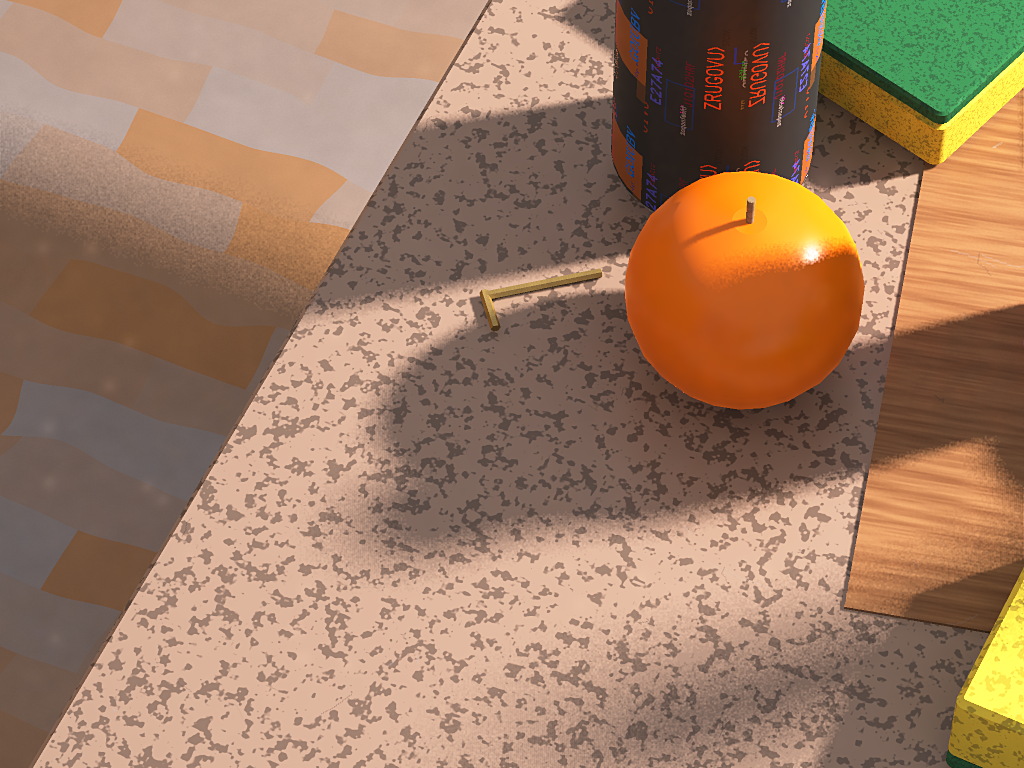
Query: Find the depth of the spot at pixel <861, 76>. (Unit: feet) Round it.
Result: 4
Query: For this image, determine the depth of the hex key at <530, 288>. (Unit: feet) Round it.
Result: 4
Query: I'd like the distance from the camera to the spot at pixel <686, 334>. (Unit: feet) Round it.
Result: 4
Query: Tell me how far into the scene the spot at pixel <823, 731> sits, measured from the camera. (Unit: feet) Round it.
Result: 4
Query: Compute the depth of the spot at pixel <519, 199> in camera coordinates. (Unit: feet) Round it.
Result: 4
